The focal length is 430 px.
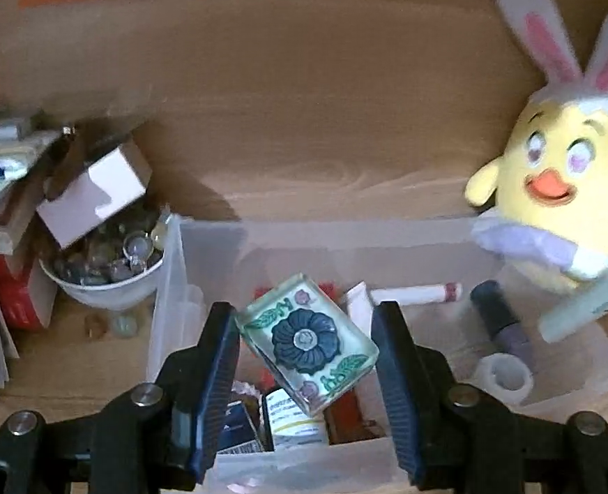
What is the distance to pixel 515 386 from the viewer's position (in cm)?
25.2

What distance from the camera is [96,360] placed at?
0.877 feet

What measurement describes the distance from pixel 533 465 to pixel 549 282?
25.0cm

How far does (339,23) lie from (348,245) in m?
0.166

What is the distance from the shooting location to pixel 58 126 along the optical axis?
0.926 feet

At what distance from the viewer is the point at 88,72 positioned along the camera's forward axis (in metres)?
0.265

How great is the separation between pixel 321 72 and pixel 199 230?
0.154 metres

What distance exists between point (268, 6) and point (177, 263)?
0.620 feet

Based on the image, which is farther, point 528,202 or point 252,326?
point 528,202

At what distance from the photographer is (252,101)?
1.032 ft

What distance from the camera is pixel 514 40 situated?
32.4 cm

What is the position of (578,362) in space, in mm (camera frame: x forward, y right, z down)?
(232, 177, 80)

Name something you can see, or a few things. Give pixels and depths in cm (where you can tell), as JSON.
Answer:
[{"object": "clear plastic bin", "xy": [196, 258]}, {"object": "glossy rectangular block", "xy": [307, 349], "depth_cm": 11.7}]

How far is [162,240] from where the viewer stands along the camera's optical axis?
11.24 inches

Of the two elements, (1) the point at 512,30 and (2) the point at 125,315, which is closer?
(2) the point at 125,315

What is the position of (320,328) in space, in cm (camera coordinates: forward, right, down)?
(12.0, 0.5, 2.3)

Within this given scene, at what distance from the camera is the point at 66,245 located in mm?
256

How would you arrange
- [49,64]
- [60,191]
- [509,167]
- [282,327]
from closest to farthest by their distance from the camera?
[282,327] → [60,191] → [49,64] → [509,167]
